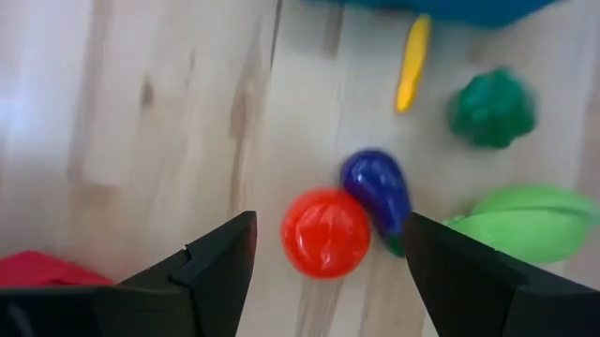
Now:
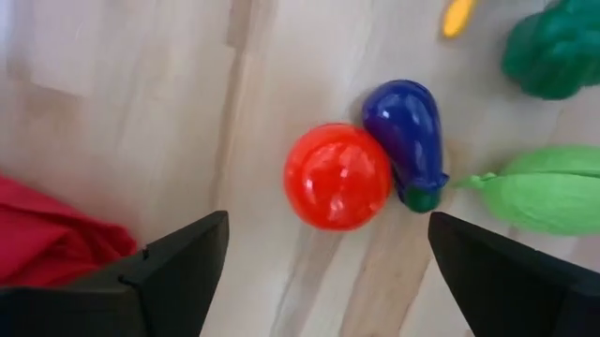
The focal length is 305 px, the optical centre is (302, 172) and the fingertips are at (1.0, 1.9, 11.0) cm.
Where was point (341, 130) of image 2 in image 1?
[323, 193]
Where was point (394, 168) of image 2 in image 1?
[374, 221]
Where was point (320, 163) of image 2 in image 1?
[308, 222]
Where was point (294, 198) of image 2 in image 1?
[291, 255]
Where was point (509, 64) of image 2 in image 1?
[455, 124]
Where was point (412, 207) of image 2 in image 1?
[395, 253]
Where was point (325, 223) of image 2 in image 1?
[318, 272]
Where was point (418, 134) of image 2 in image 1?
[387, 190]
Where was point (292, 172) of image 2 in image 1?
[287, 232]
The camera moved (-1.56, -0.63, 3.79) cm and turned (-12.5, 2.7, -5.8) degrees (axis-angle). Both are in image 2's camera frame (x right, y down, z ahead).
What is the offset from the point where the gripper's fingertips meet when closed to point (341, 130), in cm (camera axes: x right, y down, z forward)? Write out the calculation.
Same point in image 1: (323, 193)
Lens distortion: small
Without the rotation = (323, 193) rotated by (12.5, -2.7, 5.8) degrees = (310, 128)
Parallax in x = 310 - 341 = -31 px
Pixels from centre = 310 - 302 = 8 px
Depth = (focal length · move right - pixels from centre · move ahead) / parallax = (305 · (-1.56) - 8 · 3.79) / (-31) = (-475.8 - 30.32) / (-31) = -506.12 / (-31) = 16.3 cm
Right of the camera = (x - centre x) · depth / focal length = (341 - 302) · 16.3 / 305 = 2.1 cm
Down from the camera = (y - centre y) · depth / focal length = (130 - 172) · 16.3 / 305 = -2.2 cm
Offset = (right, down, depth) - fingertips = (2.1, -2.2, 16.3) - (1.0, 1.9, 11.0) = (1.1, -4.1, 5.3) cm
Would the fingertips close on that exact spot? no
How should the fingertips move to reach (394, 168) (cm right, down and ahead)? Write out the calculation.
Same point in image 1: (374, 221)
Lens distortion: small
Without the rotation = (374, 221) rotated by (12.5, -2.7, 5.8) degrees = (356, 160)
Parallax in x = 356 - 394 = -38 px
Pixels from centre = 356 - 302 = 54 px
Depth = (focal length · move right - pixels from centre · move ahead) / parallax = (305 · (-1.56) - 54 · 3.79) / (-38) = (-475.8 - 204.66) / (-38) = -680.46 / (-38) = 17.9 cm
Right of the camera = (x - centre x) · depth / focal length = (394 - 302) · 17.9 / 305 = 5.4 cm
Down from the camera = (y - centre y) · depth / focal length = (168 - 172) · 17.9 / 305 = -0.2 cm
Offset = (right, down, depth) - fingertips = (5.4, -0.2, 17.9) - (1.0, 1.9, 11.0) = (4.4, -2.1, 6.9) cm
Would the fingertips close on that exact spot? no
